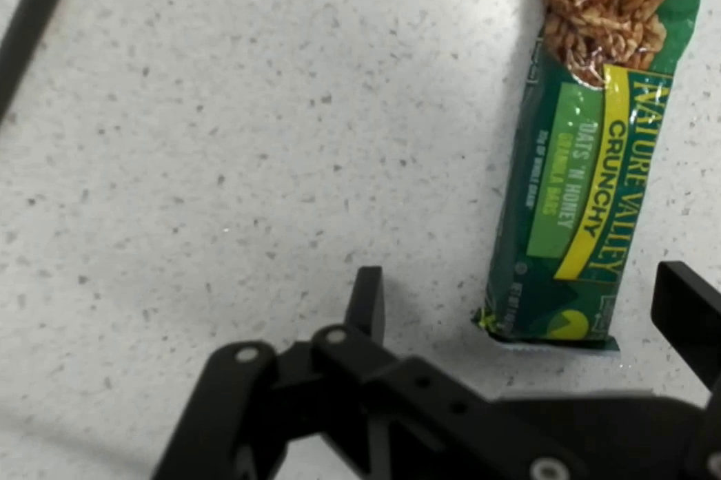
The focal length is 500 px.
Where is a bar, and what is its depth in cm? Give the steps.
Position in the image: (584, 190)
Edge pixels: (512, 145), (648, 173)
Size in the image = √((648 − 512)² + (173 − 145)²) = 139 px
Real size ≈ 4.3 cm
Depth = focal length × real size / size in the image = 500 × 4.3 / 139 = 15.5 cm
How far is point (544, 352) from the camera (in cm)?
19.3
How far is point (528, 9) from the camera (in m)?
0.158
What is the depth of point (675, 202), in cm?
18.4
